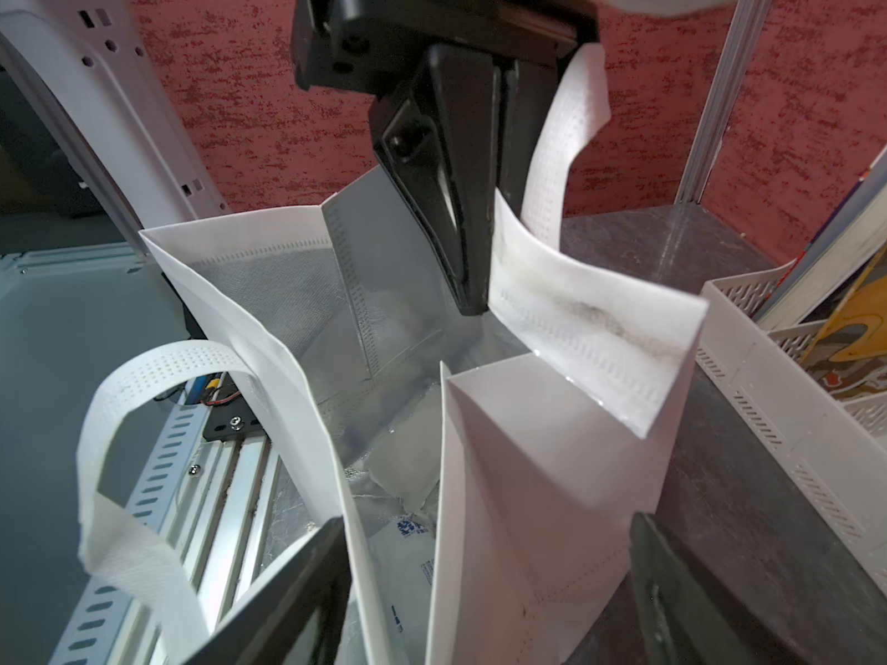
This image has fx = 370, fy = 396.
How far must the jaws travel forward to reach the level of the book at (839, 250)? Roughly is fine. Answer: 28cm.
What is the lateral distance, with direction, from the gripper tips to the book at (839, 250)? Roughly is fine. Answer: 33cm right.
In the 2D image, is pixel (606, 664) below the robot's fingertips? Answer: Yes.
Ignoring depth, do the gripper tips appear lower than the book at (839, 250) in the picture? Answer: Yes.
